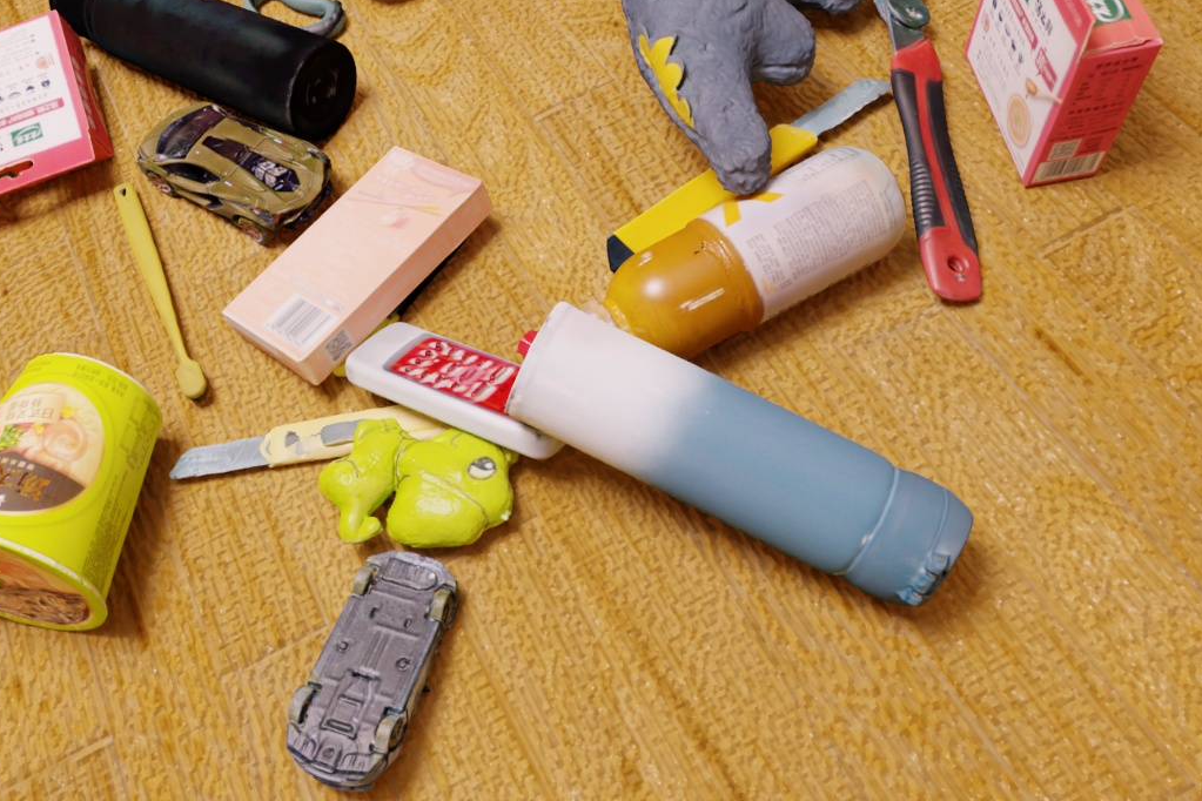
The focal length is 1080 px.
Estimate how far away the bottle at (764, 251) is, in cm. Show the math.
Opposite edges: (613, 324), (893, 176)
Actual size across the view ≈ 17.2 cm
Size in pixels = √((893 − 613)² + (324 − 176)²) = 317 px
Depth = focal length × actual size ÷ size in pixels = 1080 × 17.2 ÷ 317 = 58.6 cm
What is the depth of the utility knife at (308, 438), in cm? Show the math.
Opposite edges: (170, 475), (447, 425)
Actual size across the view ≈ 16.0 cm
Size in pixels = √((447 − 170)² + (475 − 425)²) = 281 px
Depth = focal length × actual size ÷ size in pixels = 1080 × 16.0 ÷ 281 = 61.5 cm
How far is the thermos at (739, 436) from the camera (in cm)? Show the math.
Opposite edges: (521, 347), (954, 565)
Actual size across the view ≈ 23.4 cm
Size in pixels = √((954 − 521)² + (565 − 347)²) = 485 px
Depth = focal length × actual size ÷ size in pixels = 1080 × 23.4 ÷ 485 = 52.1 cm
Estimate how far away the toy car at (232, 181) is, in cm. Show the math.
Opposite edges: (155, 124), (317, 208)
Actual size across the view ≈ 12.0 cm
Size in pixels = √((317 − 155)² + (208 − 124)²) = 182 px
Depth = focal length × actual size ÷ size in pixels = 1080 × 12.0 ÷ 182 = 71.2 cm
